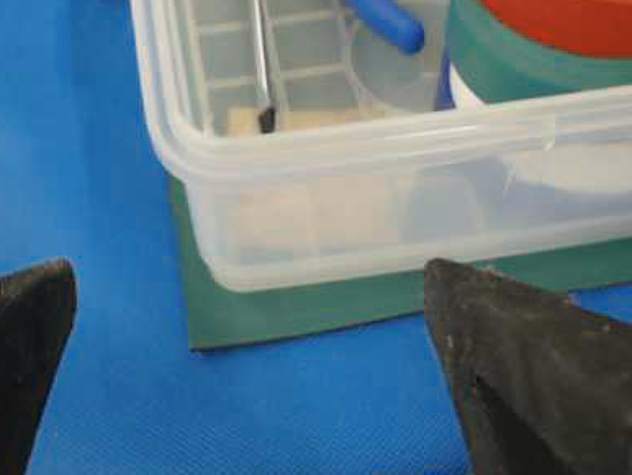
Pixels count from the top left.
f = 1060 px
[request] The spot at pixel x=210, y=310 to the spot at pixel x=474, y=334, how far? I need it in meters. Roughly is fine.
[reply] 0.17m.
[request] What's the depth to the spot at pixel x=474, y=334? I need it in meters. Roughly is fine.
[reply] 0.13m.
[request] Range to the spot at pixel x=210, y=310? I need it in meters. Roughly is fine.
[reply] 0.30m.
